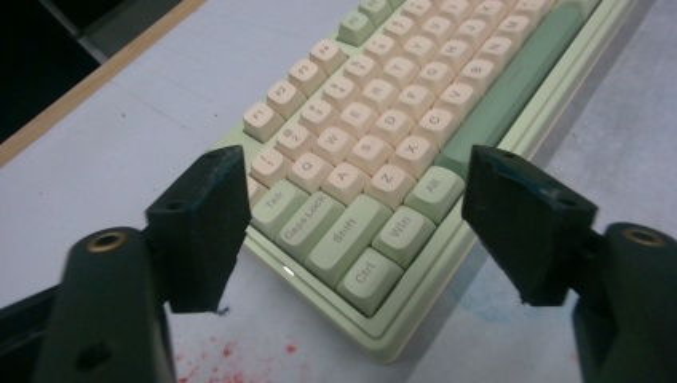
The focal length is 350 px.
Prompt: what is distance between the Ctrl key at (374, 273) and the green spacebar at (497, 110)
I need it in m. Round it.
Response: 0.09m

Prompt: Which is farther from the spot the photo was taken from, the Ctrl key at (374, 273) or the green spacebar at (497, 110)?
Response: the green spacebar

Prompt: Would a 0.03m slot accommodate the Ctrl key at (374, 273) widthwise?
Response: yes

